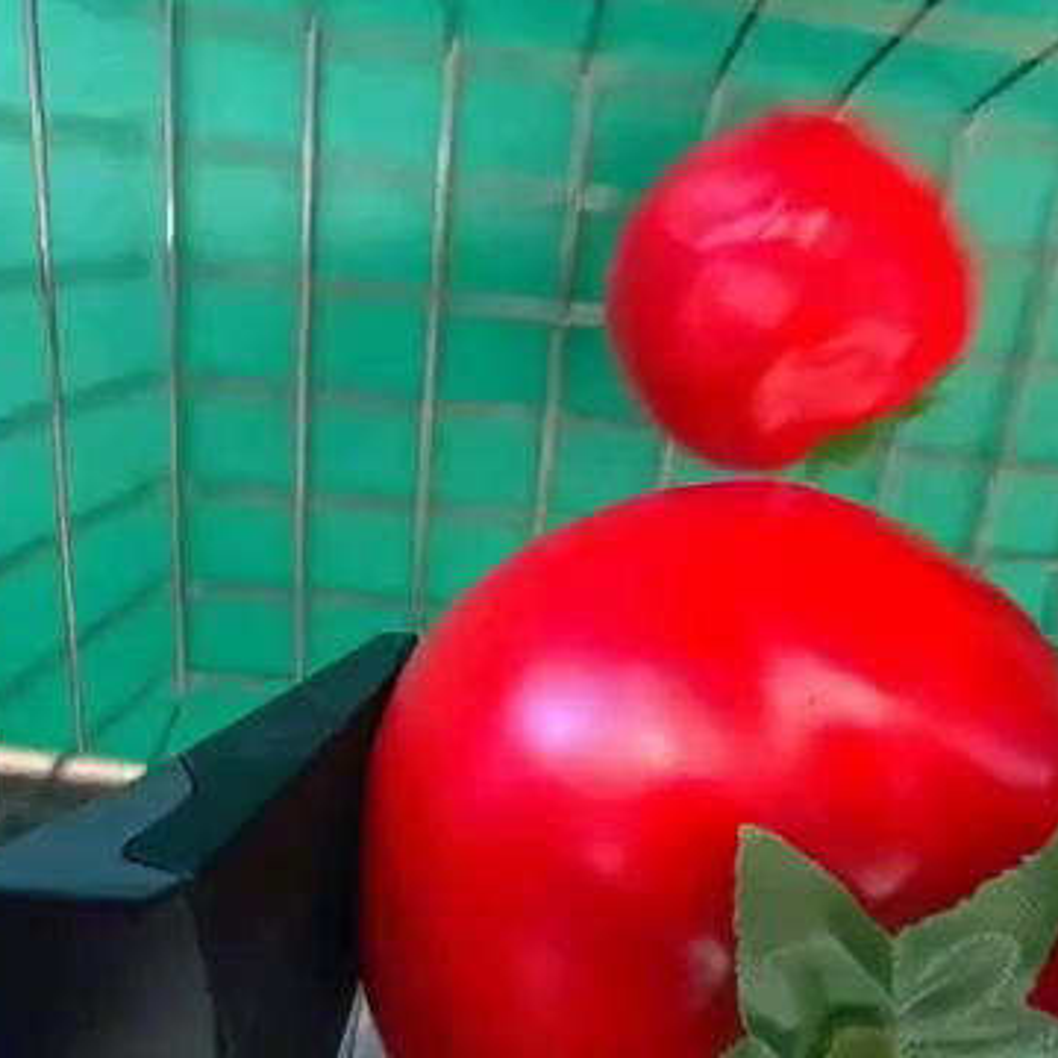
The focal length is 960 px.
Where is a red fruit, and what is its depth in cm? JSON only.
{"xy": [730, 662], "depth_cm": 7.2}
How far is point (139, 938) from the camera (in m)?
0.055
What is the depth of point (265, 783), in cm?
7.1
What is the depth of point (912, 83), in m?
0.221
